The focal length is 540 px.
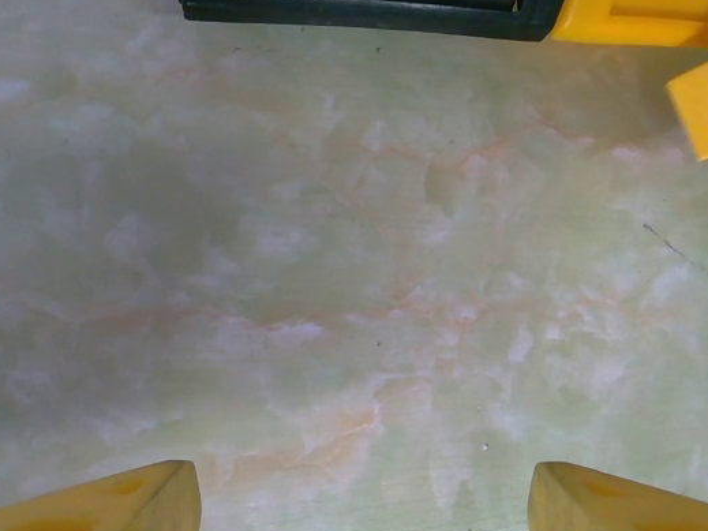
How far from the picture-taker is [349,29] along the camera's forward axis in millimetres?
200

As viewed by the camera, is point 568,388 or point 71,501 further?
point 568,388

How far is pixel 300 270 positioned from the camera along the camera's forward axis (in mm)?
184

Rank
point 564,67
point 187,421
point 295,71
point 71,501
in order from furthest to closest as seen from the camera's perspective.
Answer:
point 564,67, point 295,71, point 187,421, point 71,501

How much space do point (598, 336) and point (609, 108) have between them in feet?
0.307

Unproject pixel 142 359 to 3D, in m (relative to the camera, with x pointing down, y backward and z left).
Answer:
(0.030, -0.169, 0.067)

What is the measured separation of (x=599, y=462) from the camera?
0.198m

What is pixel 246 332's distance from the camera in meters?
0.177

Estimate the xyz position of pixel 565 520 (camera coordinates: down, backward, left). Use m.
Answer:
(0.038, -0.077, -0.031)

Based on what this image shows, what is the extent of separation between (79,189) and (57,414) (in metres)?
0.071

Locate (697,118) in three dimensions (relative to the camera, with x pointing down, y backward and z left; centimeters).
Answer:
(-5.0, -18.1, -11.6)

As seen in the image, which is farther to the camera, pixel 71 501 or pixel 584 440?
pixel 584 440

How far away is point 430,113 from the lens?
0.665 ft

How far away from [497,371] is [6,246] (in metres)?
0.169

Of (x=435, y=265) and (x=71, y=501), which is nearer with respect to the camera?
(x=71, y=501)

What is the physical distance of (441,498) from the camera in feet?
0.602

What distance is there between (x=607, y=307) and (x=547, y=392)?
4.2cm

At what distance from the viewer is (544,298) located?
20.3cm

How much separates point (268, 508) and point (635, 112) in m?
0.210

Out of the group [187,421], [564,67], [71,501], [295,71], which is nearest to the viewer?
[71,501]

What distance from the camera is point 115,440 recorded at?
16.4 cm

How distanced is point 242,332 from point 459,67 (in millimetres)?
129

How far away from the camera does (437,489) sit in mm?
183
